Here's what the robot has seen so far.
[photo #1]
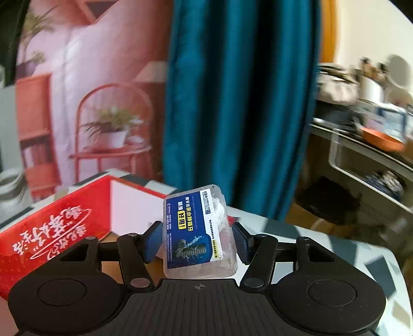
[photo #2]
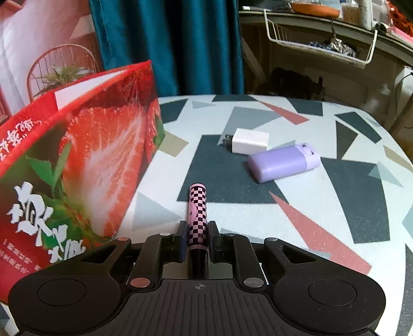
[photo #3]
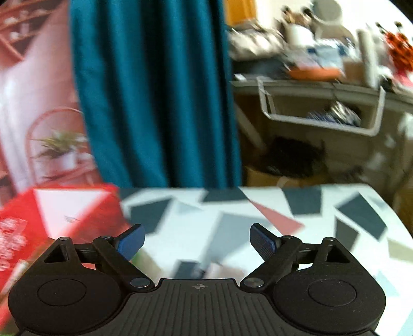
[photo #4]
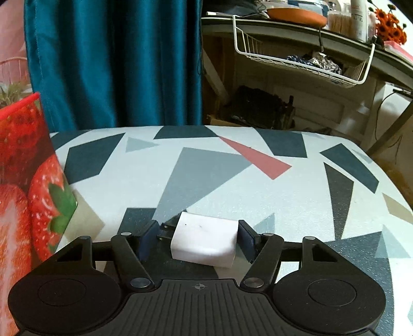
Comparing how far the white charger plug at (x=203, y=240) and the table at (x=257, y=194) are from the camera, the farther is the table.
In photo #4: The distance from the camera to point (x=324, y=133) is eight hundred twenty millimetres.
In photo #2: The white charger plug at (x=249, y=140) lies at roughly two hundred forty-three millimetres from the camera.
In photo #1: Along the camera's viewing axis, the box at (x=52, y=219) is two hundred twenty-one millimetres out.
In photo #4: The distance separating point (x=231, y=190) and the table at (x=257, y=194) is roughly thirty-one millimetres.
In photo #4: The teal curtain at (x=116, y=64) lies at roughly three hundred twenty-nine millimetres from the camera.
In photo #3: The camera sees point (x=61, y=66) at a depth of six hundred ninety-two millimetres.
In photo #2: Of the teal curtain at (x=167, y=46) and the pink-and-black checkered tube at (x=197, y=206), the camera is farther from the teal curtain.
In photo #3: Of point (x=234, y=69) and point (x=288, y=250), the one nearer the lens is point (x=288, y=250).
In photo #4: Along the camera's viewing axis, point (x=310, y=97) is seven hundred seventy millimetres out.
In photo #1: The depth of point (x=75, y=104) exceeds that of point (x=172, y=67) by three hundred forty millimetres.
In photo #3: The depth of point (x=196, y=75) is four hundred sixty-six millimetres.
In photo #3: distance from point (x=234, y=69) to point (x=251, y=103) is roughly three hundred twenty-one millimetres
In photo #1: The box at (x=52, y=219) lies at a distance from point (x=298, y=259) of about two hundred ninety-nine millimetres.
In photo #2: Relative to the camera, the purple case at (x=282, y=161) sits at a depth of two hundred seven millimetres.
